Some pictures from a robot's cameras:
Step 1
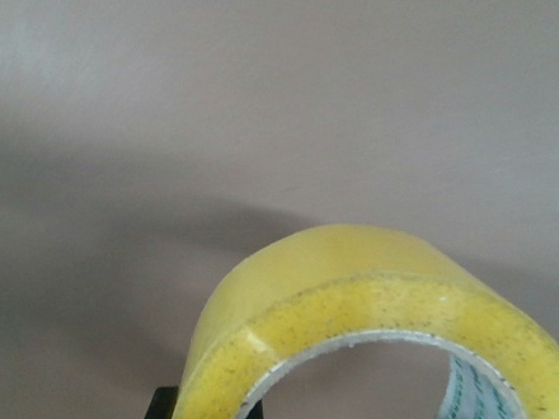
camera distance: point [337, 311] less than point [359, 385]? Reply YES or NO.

YES.

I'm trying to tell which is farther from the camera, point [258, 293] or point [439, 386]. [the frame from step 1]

Point [439, 386].

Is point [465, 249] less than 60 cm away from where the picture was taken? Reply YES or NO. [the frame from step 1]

YES.

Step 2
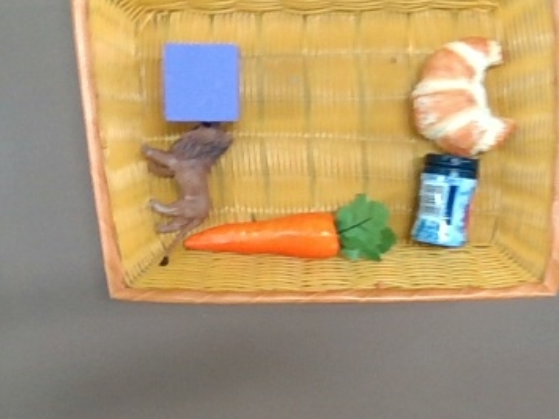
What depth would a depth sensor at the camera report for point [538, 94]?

Roughly 51.6 cm.

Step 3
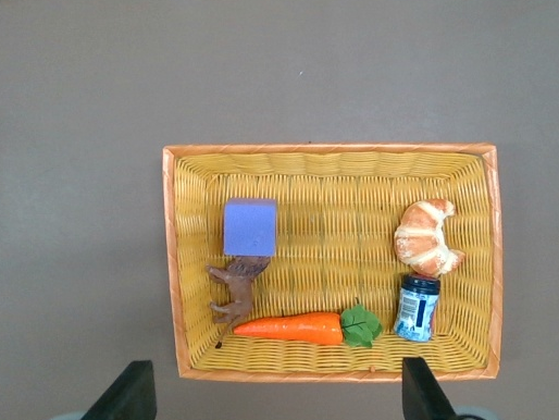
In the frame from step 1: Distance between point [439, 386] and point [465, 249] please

Roughly 7.6 cm.

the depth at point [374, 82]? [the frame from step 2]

Roughly 55.5 cm.

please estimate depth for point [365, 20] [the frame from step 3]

Roughly 53.4 cm.

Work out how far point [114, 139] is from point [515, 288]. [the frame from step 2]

Roughly 36.7 cm.

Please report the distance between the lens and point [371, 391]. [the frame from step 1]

Roughly 27.4 cm.

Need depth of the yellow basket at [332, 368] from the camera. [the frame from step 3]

Roughly 51.5 cm.

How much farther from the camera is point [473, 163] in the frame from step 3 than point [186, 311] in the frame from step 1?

20.9 cm.

